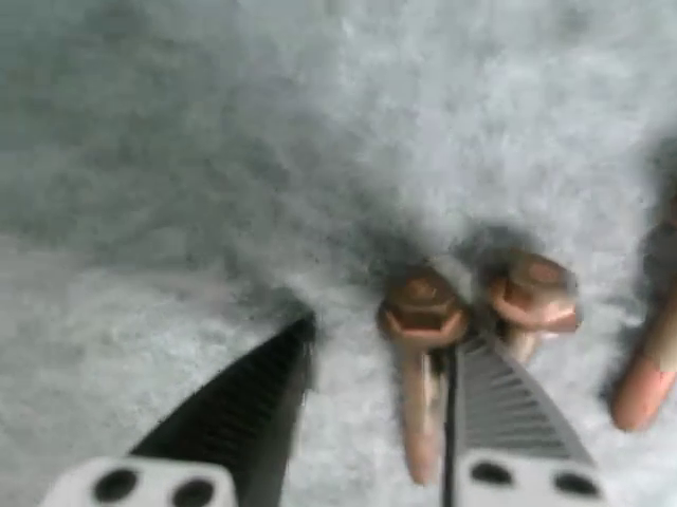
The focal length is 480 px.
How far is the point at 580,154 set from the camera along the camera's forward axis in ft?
0.288

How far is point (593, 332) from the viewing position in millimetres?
111

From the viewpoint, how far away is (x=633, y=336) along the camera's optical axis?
0.111 meters

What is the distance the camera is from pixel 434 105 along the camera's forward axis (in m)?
0.083

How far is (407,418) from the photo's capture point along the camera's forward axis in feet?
0.414

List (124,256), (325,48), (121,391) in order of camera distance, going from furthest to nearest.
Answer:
(121,391), (124,256), (325,48)

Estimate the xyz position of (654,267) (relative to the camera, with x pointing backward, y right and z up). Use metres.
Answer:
(-0.101, 0.067, -0.003)

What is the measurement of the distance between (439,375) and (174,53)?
0.089 m

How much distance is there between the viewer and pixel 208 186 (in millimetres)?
92

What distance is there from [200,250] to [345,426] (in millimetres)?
63

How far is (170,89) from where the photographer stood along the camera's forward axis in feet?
0.271

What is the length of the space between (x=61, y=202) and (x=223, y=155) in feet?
0.113

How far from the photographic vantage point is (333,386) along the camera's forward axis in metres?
0.120

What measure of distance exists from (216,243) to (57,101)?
3.7 centimetres

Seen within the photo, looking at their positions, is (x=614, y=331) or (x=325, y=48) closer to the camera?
(x=325, y=48)

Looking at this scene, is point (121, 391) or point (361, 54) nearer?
point (361, 54)

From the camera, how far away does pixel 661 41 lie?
7.7cm

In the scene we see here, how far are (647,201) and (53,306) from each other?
127 millimetres

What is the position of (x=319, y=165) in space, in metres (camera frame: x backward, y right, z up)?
(-0.089, -0.003, 0.016)

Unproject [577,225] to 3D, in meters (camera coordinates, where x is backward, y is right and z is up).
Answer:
(-0.096, 0.048, 0.006)

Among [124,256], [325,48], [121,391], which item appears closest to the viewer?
[325,48]

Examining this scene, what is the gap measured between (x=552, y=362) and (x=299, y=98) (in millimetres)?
86

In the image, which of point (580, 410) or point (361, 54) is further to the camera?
point (580, 410)
